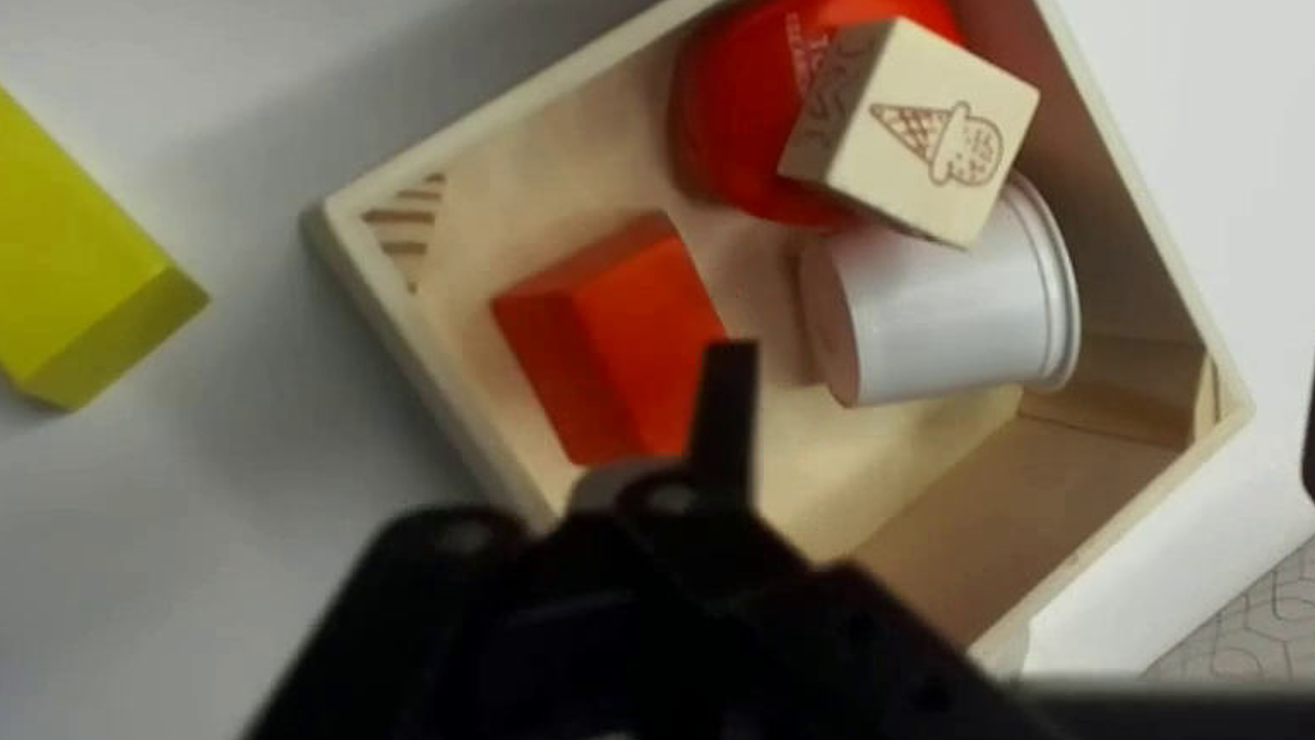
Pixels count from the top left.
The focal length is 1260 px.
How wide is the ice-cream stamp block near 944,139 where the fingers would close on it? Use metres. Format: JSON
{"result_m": 0.040}

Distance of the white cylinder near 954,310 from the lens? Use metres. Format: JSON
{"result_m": 0.250}

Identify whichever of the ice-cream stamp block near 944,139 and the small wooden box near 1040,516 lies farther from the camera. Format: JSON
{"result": "small wooden box"}

